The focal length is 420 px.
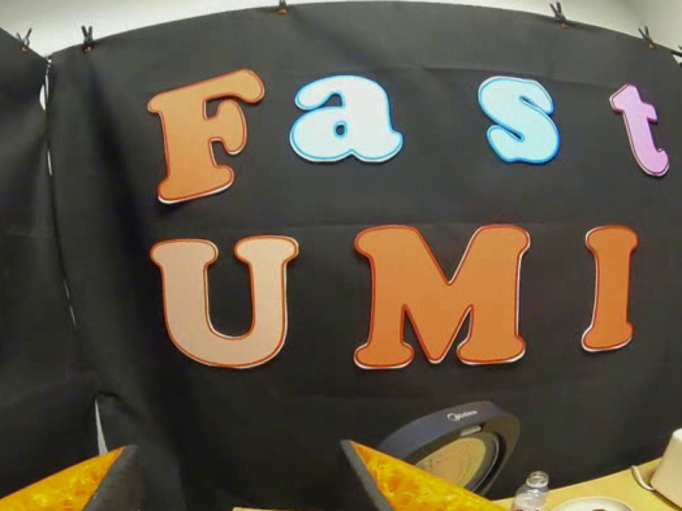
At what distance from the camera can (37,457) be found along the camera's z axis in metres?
0.570

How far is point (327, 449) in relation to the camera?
2.690ft

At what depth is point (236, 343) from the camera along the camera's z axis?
2.752ft

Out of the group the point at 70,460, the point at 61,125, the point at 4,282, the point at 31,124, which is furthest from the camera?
the point at 61,125

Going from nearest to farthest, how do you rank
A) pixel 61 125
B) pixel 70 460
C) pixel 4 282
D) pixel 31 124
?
pixel 4 282 < pixel 70 460 < pixel 31 124 < pixel 61 125

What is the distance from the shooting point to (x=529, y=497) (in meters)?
0.556

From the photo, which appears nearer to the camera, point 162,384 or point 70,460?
point 70,460

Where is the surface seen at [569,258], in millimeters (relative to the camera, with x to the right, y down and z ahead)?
(514, 0, 829)

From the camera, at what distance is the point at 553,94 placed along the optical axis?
0.858 metres

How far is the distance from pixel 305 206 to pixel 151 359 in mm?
540

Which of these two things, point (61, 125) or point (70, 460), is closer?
point (70, 460)

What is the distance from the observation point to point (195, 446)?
2.900ft

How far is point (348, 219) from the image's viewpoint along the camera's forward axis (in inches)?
32.66

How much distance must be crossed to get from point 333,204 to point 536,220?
44.4 cm

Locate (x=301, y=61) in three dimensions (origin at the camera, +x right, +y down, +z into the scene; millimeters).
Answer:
(-64, -501, 857)

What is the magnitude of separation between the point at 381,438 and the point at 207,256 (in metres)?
0.580

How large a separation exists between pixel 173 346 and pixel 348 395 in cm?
40.8

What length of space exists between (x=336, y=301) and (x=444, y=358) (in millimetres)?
262

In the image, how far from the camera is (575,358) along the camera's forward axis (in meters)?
0.818

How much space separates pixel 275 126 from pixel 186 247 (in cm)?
35.4

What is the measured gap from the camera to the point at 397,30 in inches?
34.01

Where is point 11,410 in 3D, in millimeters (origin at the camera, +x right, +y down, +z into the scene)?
(-596, 336, 544)

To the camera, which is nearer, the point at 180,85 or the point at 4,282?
the point at 4,282
